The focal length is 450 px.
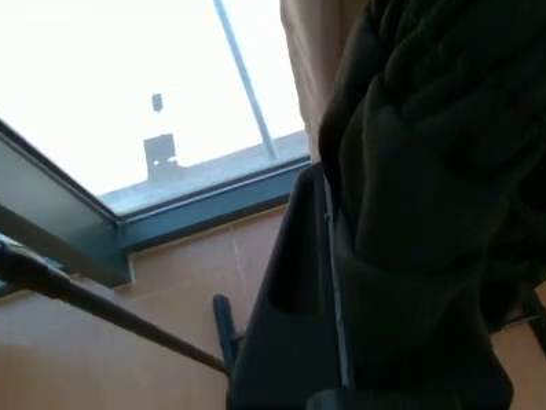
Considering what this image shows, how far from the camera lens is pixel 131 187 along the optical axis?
1216 millimetres

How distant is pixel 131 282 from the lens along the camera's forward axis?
129.7cm

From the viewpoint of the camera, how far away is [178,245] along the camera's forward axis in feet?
4.335

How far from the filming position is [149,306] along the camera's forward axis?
1.255 metres

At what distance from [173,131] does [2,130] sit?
341mm

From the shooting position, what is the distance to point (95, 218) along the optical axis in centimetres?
120.0

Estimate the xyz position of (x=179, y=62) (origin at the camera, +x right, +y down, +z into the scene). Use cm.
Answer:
(-18.4, -28.5, 91.2)

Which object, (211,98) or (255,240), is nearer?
(211,98)

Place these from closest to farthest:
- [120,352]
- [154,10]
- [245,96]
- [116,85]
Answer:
[154,10]
[116,85]
[245,96]
[120,352]

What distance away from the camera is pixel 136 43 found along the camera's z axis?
0.842 m

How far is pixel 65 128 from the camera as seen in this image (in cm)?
96.4

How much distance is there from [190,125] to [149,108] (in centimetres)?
11.7

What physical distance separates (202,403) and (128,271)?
421 millimetres

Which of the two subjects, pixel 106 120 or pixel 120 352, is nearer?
pixel 106 120

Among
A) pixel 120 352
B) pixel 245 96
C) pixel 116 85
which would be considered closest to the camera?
pixel 116 85

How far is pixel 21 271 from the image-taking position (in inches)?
15.42

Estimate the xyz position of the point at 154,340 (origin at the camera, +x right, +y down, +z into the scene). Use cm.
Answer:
(-16.7, 19.4, 66.2)

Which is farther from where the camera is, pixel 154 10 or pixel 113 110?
pixel 113 110

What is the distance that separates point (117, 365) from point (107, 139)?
1.921ft

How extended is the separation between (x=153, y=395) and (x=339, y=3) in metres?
1.022

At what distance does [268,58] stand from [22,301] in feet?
3.245

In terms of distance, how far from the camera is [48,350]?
1.255 metres

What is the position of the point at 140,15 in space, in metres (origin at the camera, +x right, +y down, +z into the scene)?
(-0.227, -0.329, 0.793)
